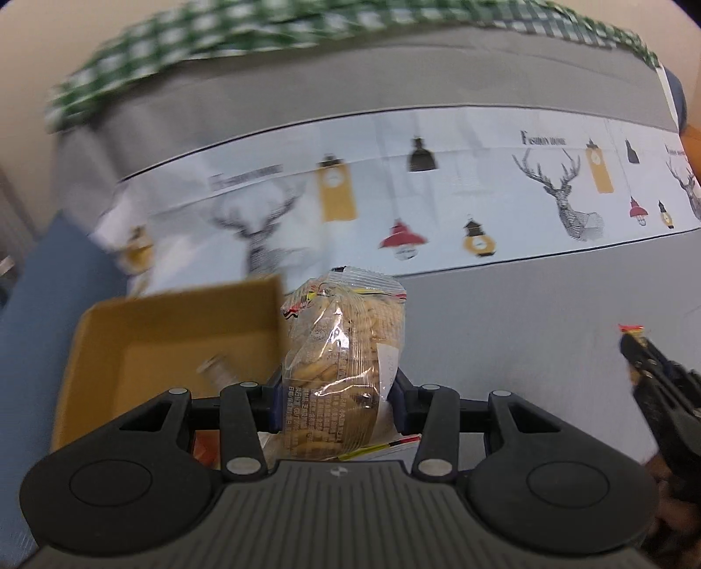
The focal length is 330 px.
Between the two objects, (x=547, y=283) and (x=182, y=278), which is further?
(x=182, y=278)

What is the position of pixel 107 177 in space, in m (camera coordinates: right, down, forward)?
(-0.420, -0.207, 0.448)

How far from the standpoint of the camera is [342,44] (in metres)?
0.446

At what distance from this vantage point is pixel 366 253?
0.533 m

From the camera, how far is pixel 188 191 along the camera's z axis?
53.1 centimetres

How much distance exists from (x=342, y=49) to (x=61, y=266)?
0.592 meters

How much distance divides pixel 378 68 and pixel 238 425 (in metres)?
0.602

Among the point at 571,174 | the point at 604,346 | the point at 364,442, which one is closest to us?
the point at 364,442

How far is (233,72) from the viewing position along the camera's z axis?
1.453ft

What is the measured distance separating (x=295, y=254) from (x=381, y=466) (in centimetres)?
49.4

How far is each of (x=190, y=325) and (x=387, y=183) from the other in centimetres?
40.7

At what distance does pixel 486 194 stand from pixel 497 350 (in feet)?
1.011

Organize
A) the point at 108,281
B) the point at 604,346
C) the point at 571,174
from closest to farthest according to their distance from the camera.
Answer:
the point at 604,346, the point at 108,281, the point at 571,174

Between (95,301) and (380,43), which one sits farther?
(380,43)

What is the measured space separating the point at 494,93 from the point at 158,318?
710 millimetres

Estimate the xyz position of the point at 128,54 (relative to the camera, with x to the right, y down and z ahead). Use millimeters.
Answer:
(-374, -418, 360)

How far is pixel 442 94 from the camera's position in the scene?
51.3cm

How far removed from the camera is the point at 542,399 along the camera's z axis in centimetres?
35.2

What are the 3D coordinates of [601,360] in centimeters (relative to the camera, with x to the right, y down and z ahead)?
(39.0, 10.2, 36.7)

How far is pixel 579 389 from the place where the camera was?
347 millimetres

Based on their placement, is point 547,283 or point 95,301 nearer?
point 95,301

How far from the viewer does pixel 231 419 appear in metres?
0.079

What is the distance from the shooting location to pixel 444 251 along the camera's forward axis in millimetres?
528
